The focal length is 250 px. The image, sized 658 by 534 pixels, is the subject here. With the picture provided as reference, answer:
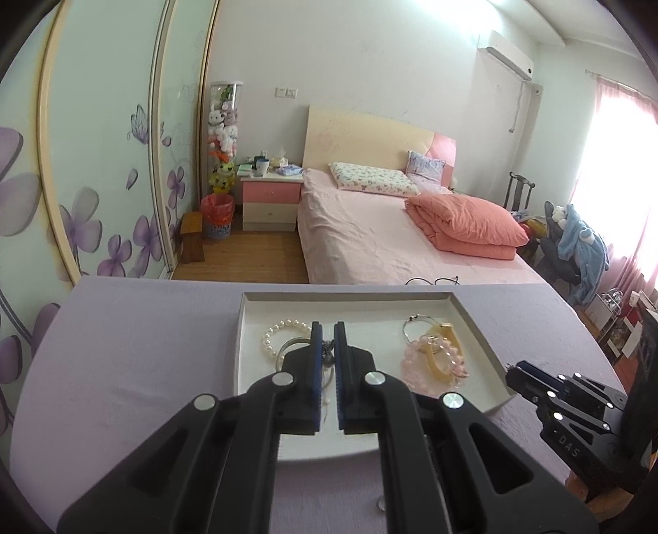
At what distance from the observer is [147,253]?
1088mm

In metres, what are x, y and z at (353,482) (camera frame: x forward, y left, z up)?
(0.170, -0.024, -0.200)

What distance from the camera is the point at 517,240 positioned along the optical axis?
1239 mm

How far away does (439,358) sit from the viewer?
0.280 metres

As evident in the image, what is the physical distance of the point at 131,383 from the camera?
7.81 inches

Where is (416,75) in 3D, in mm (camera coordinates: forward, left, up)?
(1702, -812, 1760)

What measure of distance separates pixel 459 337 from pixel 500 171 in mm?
3143

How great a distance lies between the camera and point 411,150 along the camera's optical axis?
2075 millimetres

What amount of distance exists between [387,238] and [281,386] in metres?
1.239

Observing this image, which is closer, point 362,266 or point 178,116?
point 362,266

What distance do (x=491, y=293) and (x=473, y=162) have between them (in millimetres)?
2574

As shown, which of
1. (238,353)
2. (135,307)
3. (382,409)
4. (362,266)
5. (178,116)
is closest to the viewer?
(382,409)

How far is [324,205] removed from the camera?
147.4cm

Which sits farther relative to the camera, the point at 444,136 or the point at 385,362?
the point at 444,136

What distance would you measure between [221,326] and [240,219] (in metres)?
1.874

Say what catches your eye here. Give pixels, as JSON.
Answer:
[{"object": "silver cuff", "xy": [293, 347]}, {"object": "tray", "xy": [479, 328]}]

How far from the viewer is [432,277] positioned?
1.039 m

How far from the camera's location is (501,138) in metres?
2.175
